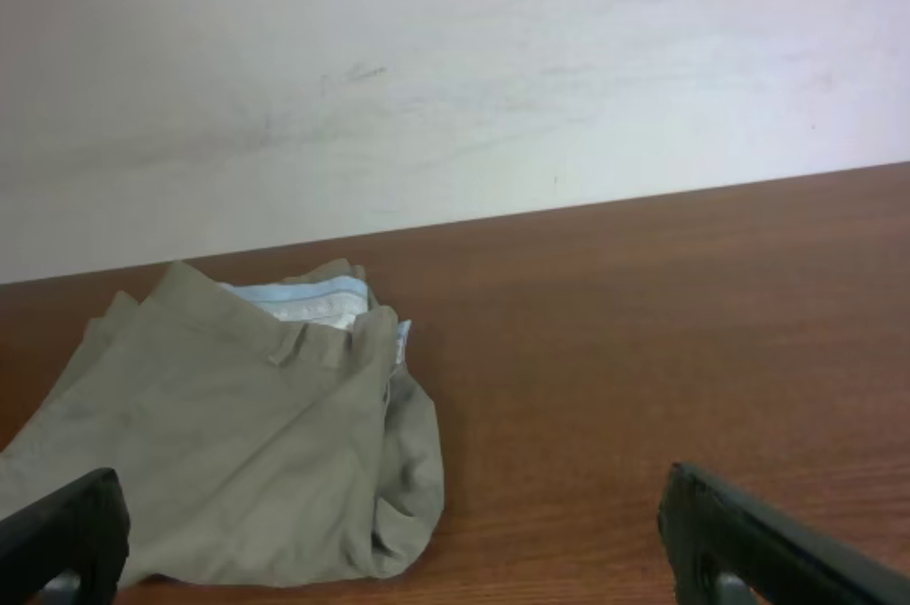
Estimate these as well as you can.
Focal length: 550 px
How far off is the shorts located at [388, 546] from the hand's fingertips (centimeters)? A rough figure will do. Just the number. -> 18
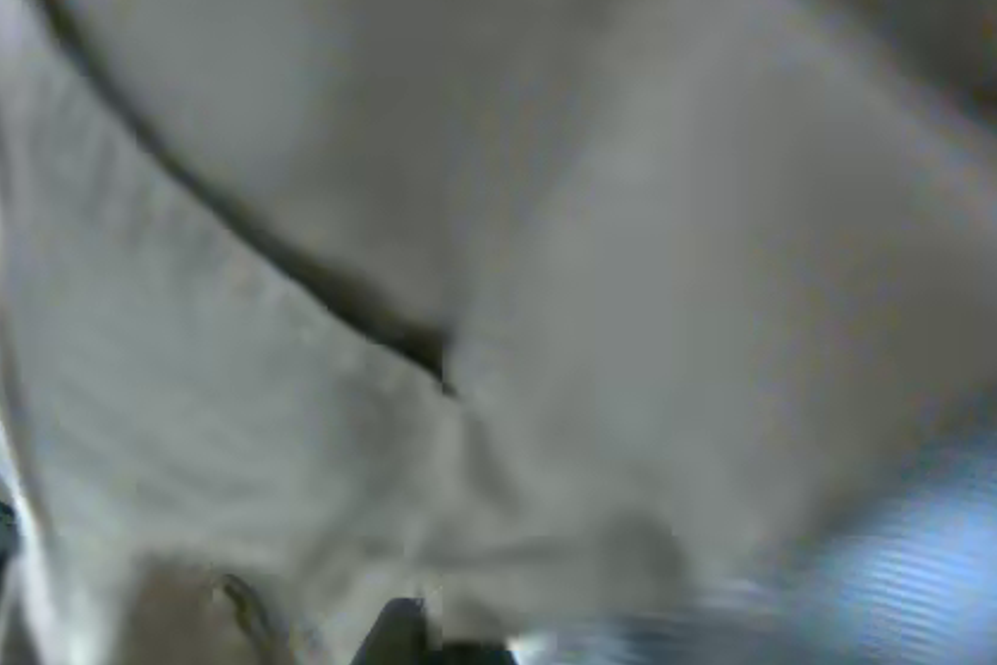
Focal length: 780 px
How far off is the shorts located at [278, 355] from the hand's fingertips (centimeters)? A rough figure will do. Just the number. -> 10
